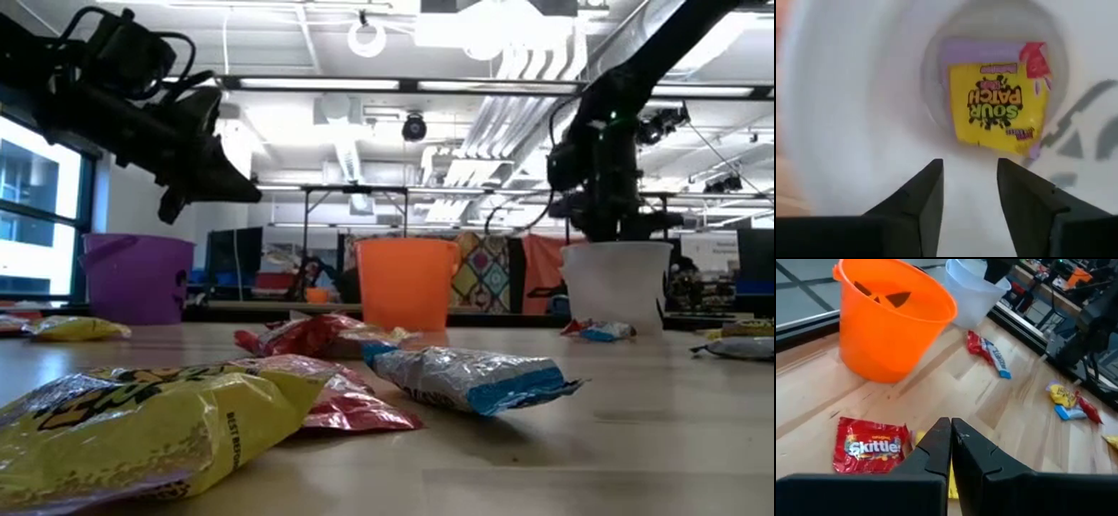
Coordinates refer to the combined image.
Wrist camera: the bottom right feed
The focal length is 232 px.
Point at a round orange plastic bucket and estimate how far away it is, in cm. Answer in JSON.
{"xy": [888, 317], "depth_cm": 22.9}
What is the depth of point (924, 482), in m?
0.035
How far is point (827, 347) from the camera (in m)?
0.317
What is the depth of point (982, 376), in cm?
43.6
